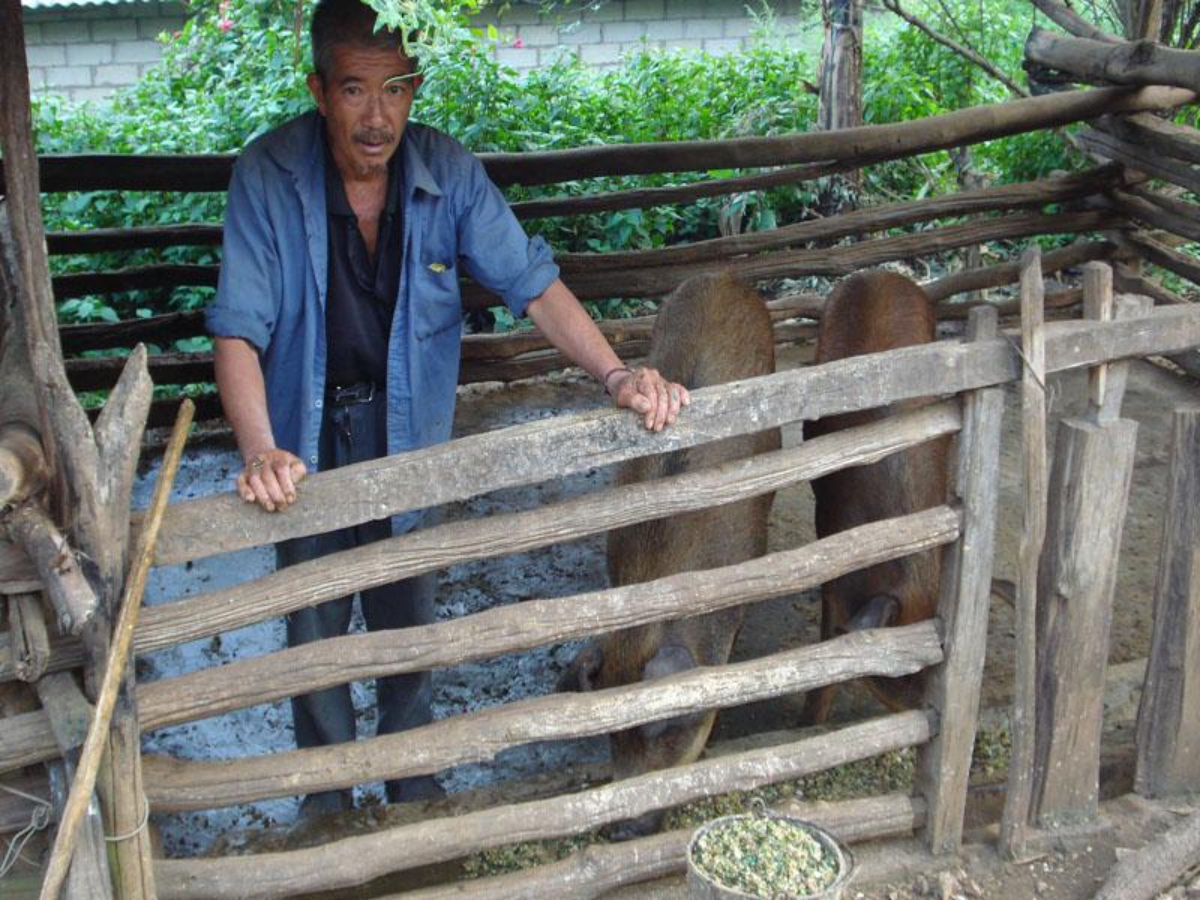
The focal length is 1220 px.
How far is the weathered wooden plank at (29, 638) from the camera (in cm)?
239.8
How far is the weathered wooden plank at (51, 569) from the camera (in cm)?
223.6
